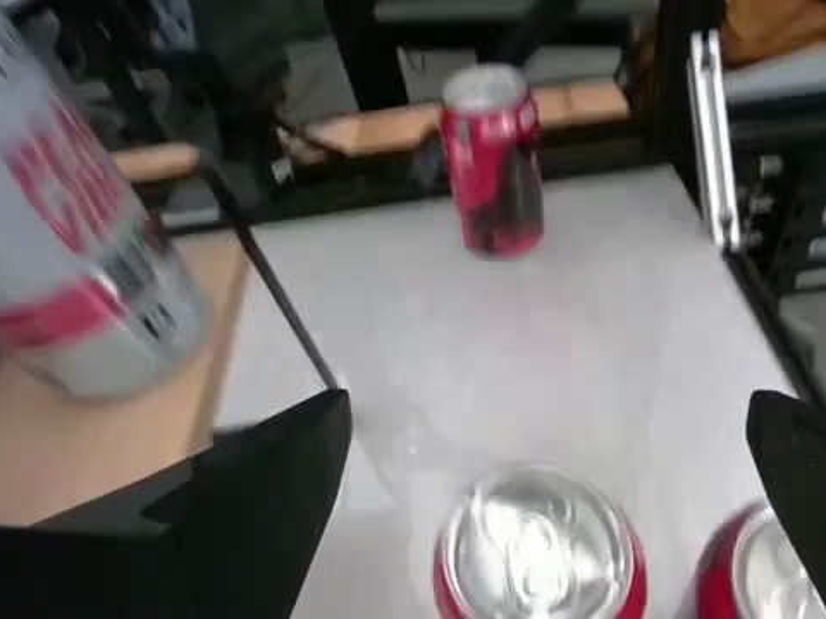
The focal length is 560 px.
Nudging the wooden board near (38, 449) so it sits further from the image's vertical centre line means moving it which way, right or left?
A) right
B) left
-> B
From the camera's view, if a tape measure were pulled out from the gripper to reach the pale can near (66, 277), which way would it extend, right or left?
A) right
B) left
-> B
